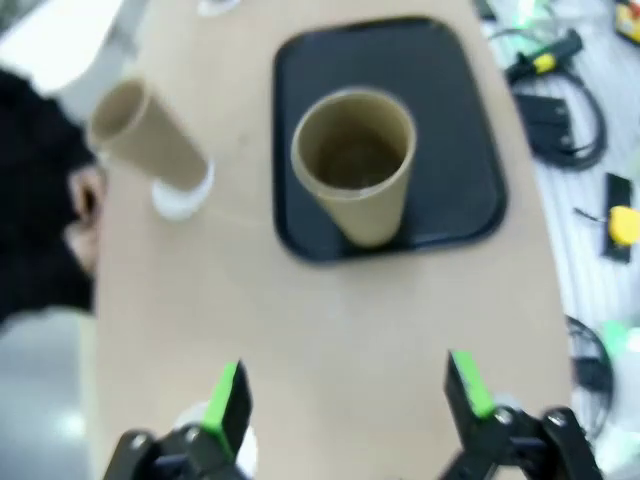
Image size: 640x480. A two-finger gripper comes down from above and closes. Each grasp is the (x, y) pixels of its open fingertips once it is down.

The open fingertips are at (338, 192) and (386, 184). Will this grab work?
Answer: No

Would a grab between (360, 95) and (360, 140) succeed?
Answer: Yes

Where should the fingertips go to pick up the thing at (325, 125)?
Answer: [[303, 198], [422, 178]]

